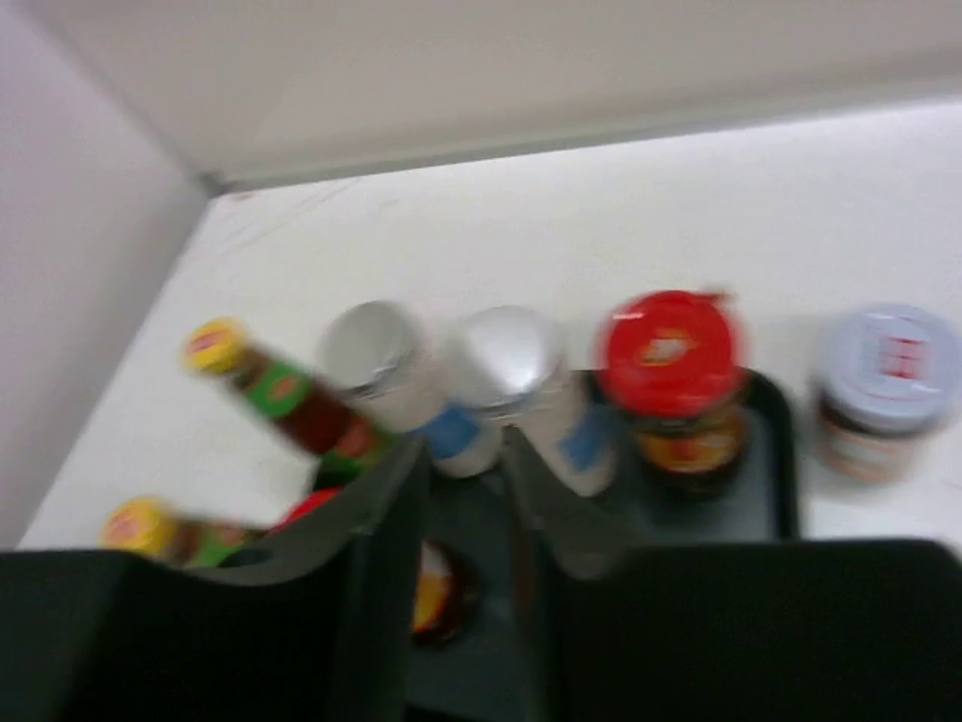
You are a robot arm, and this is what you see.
From the camera, how far is the red-lidded jar at (672, 361) in inches?

11 inches

Do we move right or left to line up with the red-lidded jar at (672, 361)?

right

What's the camera depth reading for the lone jar at (886, 384) in inches?

11 inches

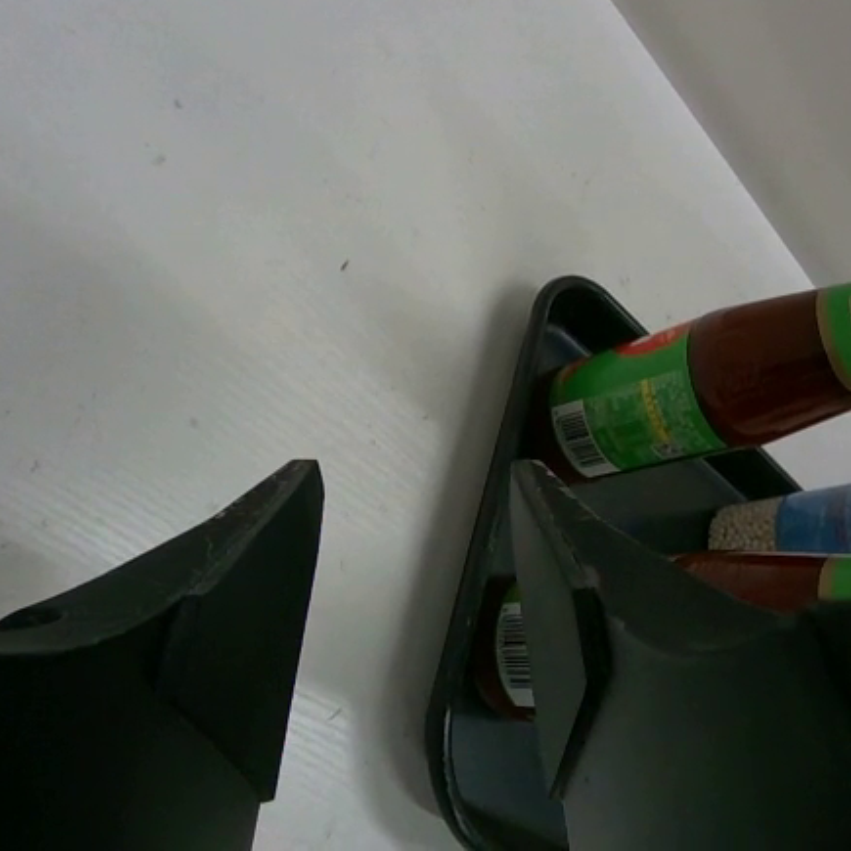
From the camera, how far is the sauce bottle at (765, 353) in inches?

10 inches

Do we move right or left to line up with the sauce bottle at (765, 353)?

right

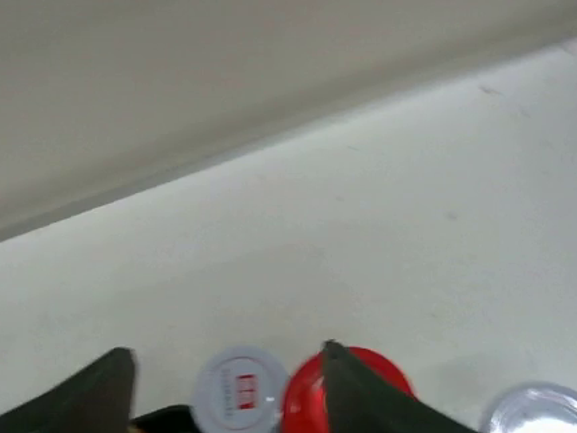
From the camera, how far is the white-lidded jar at (240, 396) in inches?

12 inches

